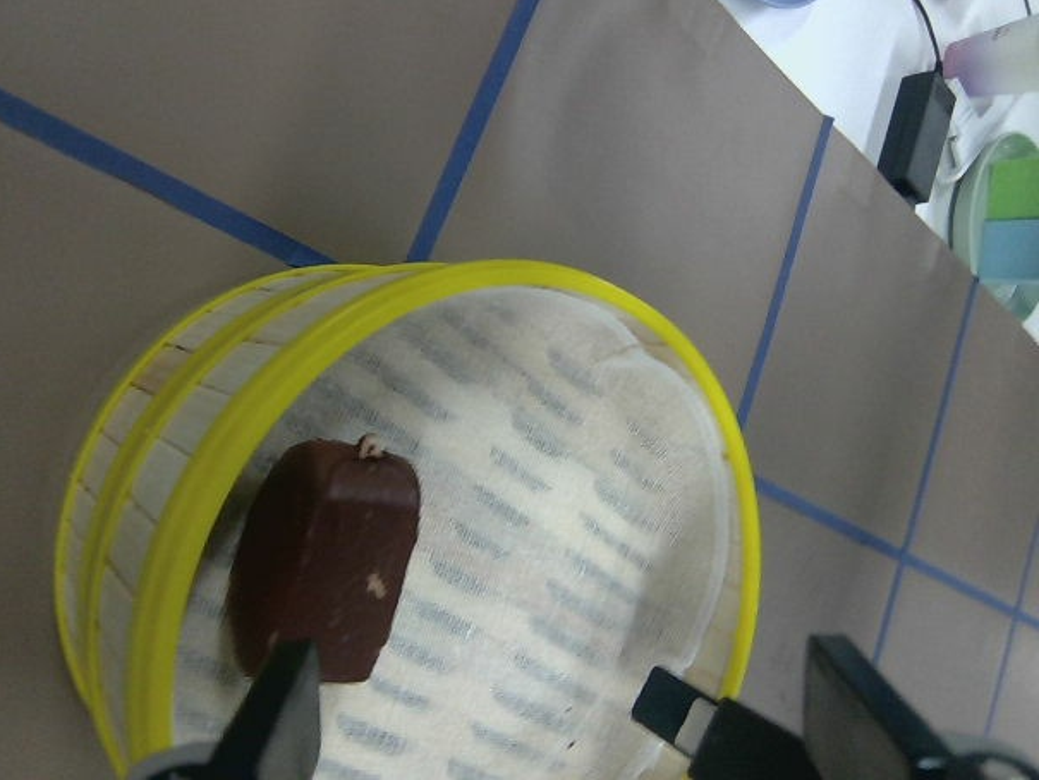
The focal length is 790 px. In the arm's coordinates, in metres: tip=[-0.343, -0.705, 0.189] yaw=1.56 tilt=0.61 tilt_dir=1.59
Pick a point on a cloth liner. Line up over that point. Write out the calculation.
Cloth liner: at (576, 471)
Where the gripper would land: (392, 563)
Offset right in the picture ≈ 0.090 m
Offset up in the picture ≈ 0.009 m
Picture right, in the arm's axes = (cos(yaw), sin(yaw)) = (cos(1.56), sin(1.56)) = (0.011, 1.000)
Picture up, in the arm's axes = (-sin(yaw), cos(yaw)) = (-1.000, 0.011)
Move = offset right * picture right + offset up * picture up = 0.090 * (0.011, 1.000) + 0.009 * (-1.000, 0.011) = (-0.008, 0.090) m
Target = tip + move = (-0.343, -0.705) + (-0.008, 0.090) = (-0.351, -0.615) m
Distance to move = sqrt((-0.008)^2 + 0.090^2) = 0.090 m
Lined up already (within 0.02 m)? 0.090 >= 0.02, so no
